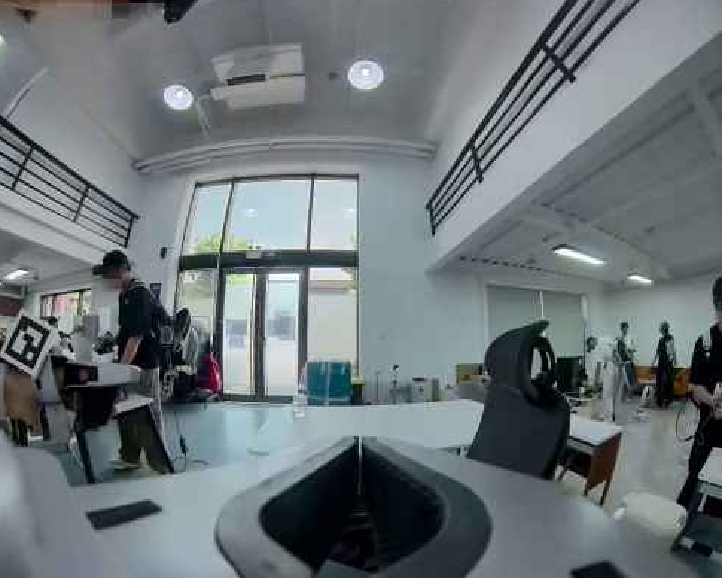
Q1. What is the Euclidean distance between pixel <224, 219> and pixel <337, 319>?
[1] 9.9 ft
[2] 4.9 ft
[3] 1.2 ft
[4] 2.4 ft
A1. [1]

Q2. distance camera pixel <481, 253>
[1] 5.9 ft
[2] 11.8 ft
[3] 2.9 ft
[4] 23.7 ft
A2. [2]

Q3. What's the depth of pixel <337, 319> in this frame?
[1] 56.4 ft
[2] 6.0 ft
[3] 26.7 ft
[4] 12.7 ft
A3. [4]

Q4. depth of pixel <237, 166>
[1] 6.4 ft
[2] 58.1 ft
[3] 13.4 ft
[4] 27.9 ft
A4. [3]

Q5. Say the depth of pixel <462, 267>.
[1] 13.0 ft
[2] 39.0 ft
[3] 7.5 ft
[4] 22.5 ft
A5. [1]

